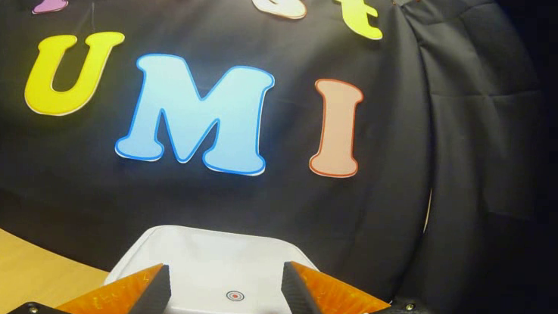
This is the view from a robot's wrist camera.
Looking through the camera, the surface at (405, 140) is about 70.1 cm away.
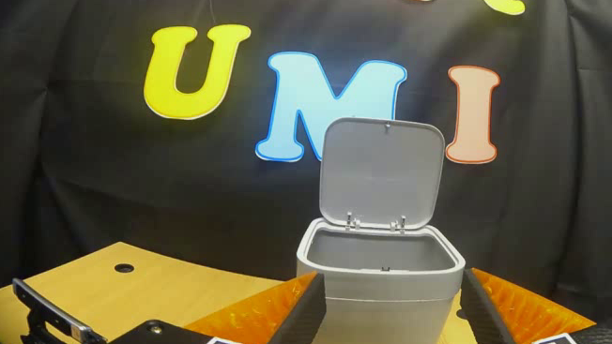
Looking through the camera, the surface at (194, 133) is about 74.9 cm away.
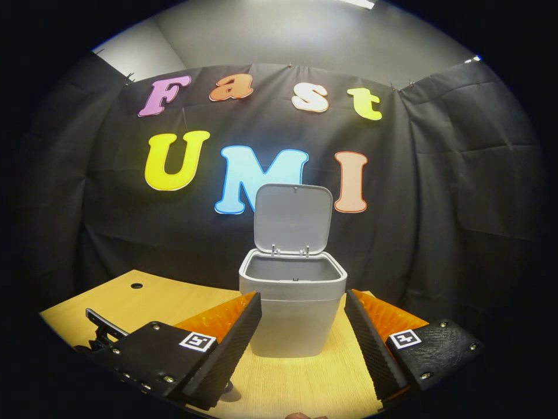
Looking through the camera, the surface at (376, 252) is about 75.0 cm away.
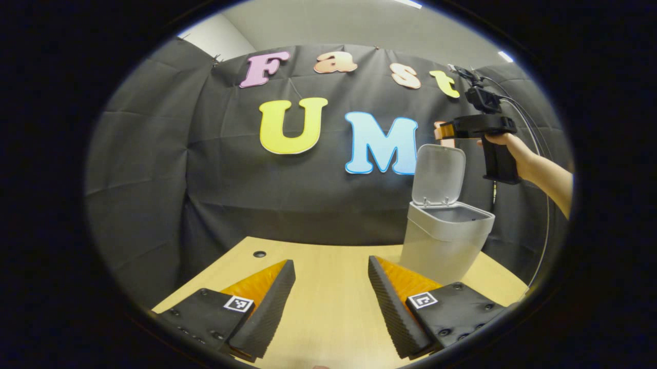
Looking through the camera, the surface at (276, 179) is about 72.7 cm away.
